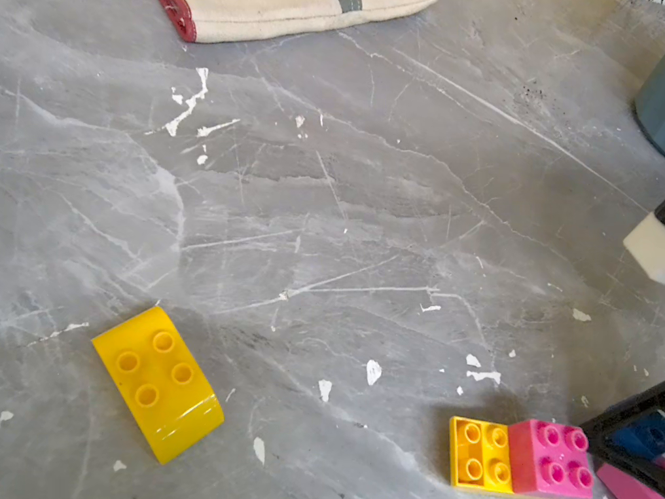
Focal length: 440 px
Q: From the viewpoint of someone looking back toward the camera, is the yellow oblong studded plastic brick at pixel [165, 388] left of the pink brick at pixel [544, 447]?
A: no
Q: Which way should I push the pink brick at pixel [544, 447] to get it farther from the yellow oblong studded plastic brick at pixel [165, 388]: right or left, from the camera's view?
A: right
